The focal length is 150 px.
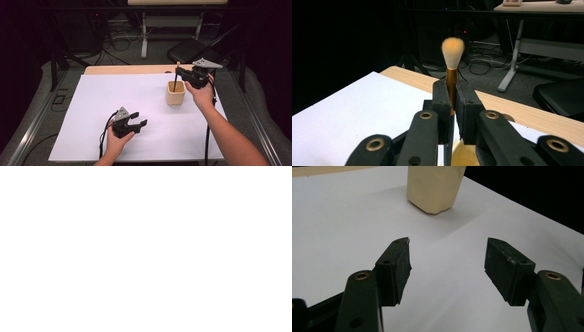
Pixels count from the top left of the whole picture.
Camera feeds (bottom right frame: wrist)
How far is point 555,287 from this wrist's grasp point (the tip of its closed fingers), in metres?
0.064

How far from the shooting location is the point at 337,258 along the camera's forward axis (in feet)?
0.597

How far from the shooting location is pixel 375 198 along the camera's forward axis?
291 millimetres

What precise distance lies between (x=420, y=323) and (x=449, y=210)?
9.26 inches

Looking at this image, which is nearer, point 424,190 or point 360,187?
point 424,190

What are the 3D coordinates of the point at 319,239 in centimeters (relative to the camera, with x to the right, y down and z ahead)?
(-15.7, -1.3, 19.5)

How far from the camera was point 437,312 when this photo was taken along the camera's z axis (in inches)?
6.44

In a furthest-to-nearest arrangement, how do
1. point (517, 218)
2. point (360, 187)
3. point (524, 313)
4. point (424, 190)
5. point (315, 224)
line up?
point (517, 218) > point (360, 187) > point (424, 190) > point (315, 224) > point (524, 313)

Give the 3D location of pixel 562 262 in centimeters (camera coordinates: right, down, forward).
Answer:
(23.7, 2.5, 28.1)

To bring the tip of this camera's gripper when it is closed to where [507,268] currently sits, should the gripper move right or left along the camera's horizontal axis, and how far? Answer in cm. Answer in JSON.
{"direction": "right", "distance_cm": 2.9}

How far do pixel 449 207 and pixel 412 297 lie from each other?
22.3 centimetres

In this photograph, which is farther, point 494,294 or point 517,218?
point 517,218

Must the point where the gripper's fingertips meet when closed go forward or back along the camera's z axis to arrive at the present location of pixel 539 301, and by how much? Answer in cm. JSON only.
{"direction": "back", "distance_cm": 4.2}

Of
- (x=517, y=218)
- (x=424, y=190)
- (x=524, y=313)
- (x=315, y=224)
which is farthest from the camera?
(x=517, y=218)

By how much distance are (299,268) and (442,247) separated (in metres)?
0.177

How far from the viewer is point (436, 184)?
0.800 ft

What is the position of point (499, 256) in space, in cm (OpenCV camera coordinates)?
(3.7, 0.4, 9.1)

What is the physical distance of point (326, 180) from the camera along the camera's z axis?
0.296 metres

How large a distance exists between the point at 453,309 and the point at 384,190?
281mm

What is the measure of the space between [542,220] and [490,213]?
0.503ft

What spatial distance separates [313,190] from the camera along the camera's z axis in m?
0.265

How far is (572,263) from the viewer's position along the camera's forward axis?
0.286m

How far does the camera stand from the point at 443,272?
0.203 metres

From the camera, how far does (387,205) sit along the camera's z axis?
0.930 ft

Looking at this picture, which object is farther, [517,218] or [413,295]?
[517,218]

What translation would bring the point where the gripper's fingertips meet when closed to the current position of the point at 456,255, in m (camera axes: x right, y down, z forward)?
(0.018, 0.007, 0.121)
